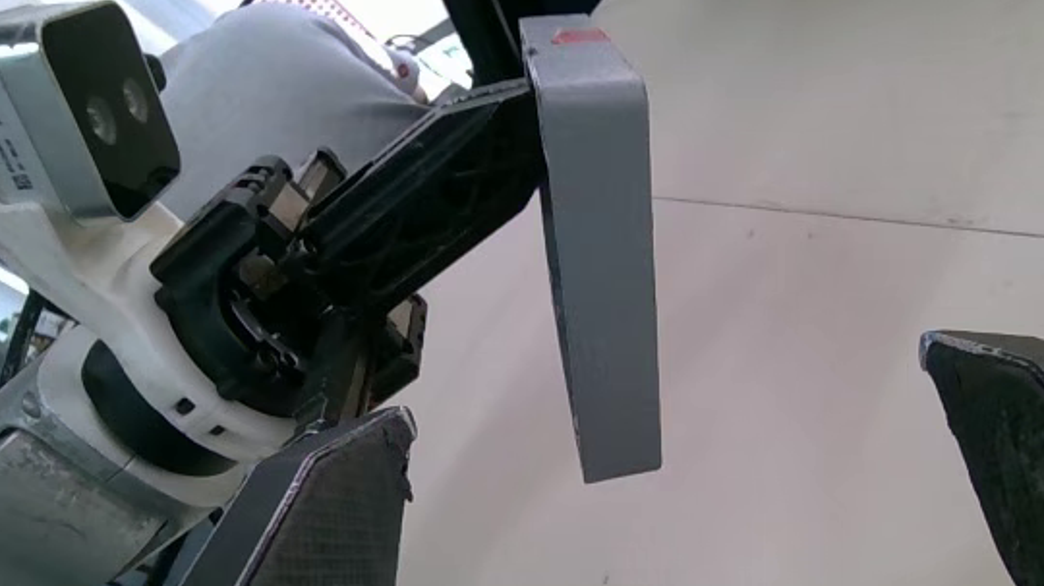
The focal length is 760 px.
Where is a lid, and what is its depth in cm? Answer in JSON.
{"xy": [602, 252], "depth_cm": 11.9}
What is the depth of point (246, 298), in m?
0.168
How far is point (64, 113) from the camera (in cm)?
13.8
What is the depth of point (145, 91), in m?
0.159
